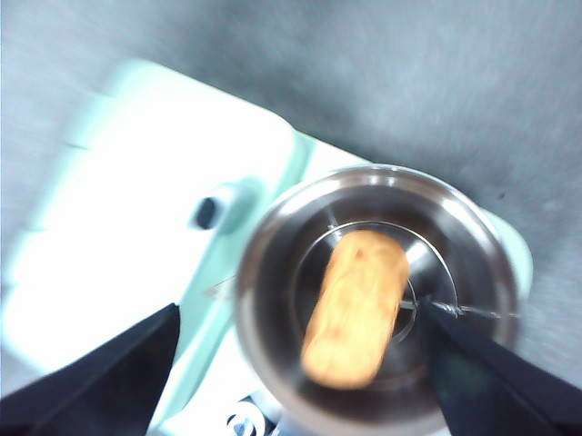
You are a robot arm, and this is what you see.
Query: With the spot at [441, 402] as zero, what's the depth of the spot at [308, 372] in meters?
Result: 0.135 m
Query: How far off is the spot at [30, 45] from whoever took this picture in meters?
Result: 0.456 m
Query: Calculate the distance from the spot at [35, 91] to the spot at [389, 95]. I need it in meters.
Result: 0.378 m
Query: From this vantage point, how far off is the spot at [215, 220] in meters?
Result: 0.257 m
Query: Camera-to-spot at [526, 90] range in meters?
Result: 0.346 m
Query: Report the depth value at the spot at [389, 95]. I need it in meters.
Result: 0.368 m
